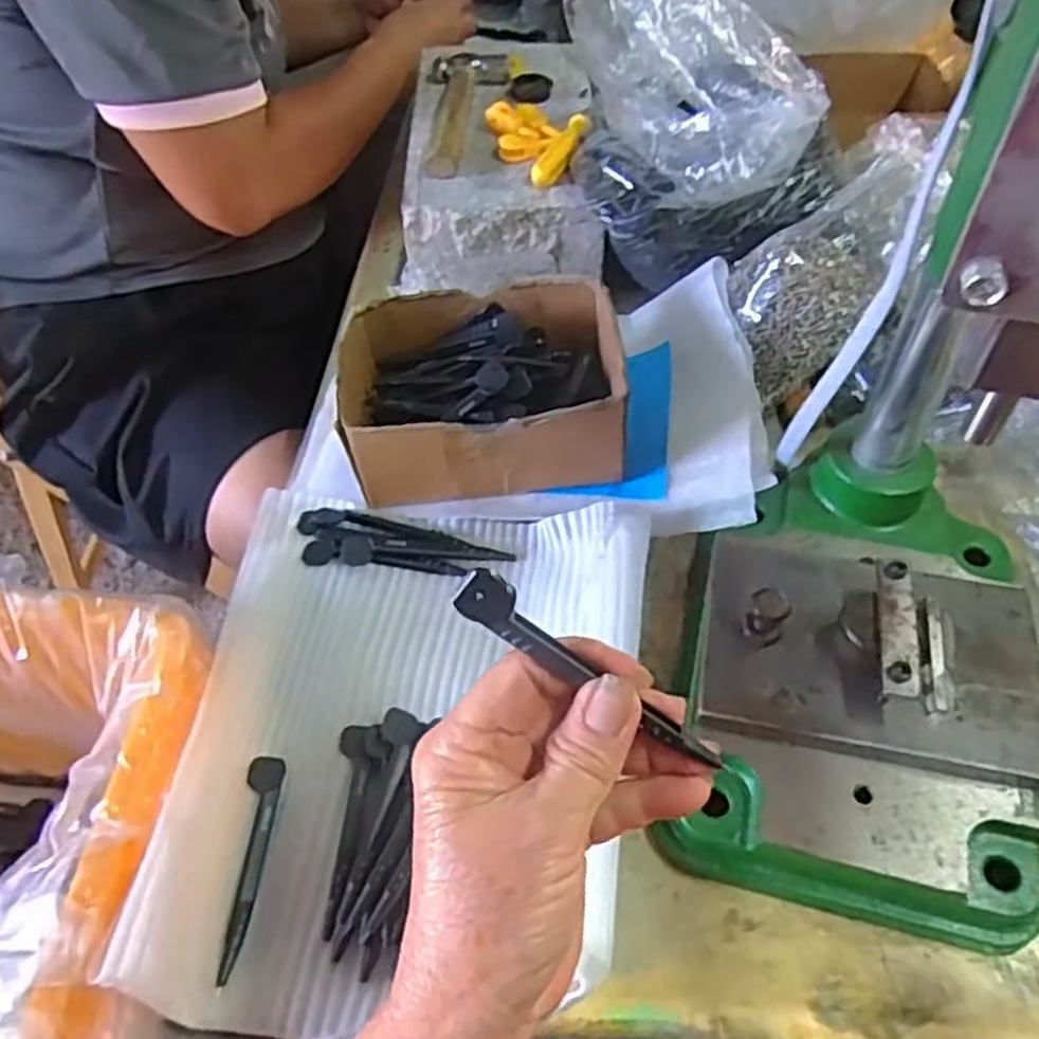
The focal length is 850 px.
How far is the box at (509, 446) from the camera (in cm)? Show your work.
Edges: (336, 393), (627, 393)
True size ~ 18.1 cm
Size in pixels = 627 - 336 = 291 px
Depth = focal length * true size / size in pixels = 850 * 18.1 / 291 = 52.9 cm
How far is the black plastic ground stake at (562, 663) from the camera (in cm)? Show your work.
Edges: (460, 586), (721, 761)
True size ~ 9.5 cm
Size in pixels = sqrt((721 - 460)**2 + (761 - 586)**2) = 314 px
Depth = focal length * true size / size in pixels = 850 * 9.5 / 314 = 25.7 cm
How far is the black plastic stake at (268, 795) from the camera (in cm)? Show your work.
Edges: (270, 756), (218, 987)
True size ~ 10.8 cm
Size in pixels = sqrt((270 - 218)**2 + (987 - 756)**2) = 237 px
Depth = focal length * true size / size in pixels = 850 * 10.8 / 237 = 38.7 cm
